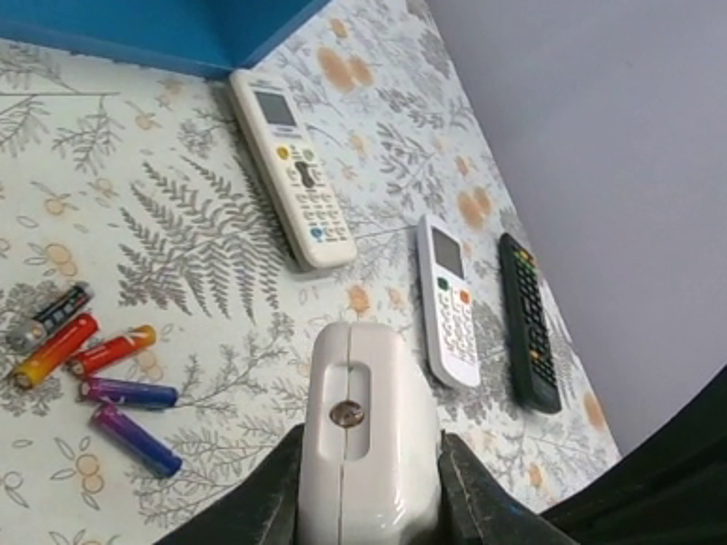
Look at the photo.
**Please tell me how long the remote control located at (280, 147) is. (Unit: metres) A rough figure will do.**
0.13 metres

**What depth would a depth sensor at the camera report for the small black remote located at (536, 386)? (Unit: metres) A rough figure will do.**
0.61 metres

**How far is the remote control located at (280, 147) located from the small black remote located at (536, 386)? (Unit: metres) A rough figure will do.**
0.29 metres

